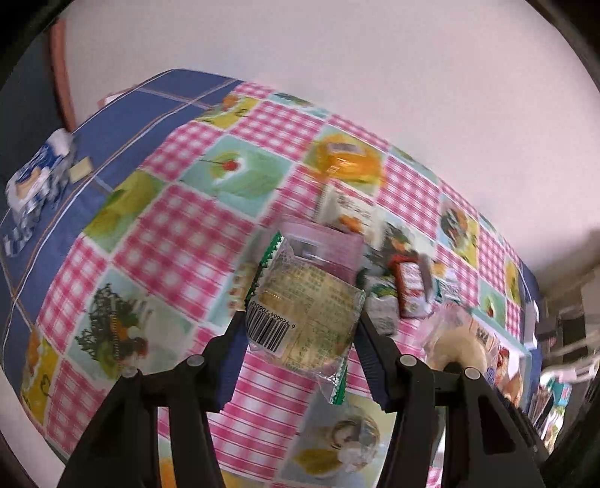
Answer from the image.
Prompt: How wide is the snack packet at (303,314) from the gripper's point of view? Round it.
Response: 5 centimeters

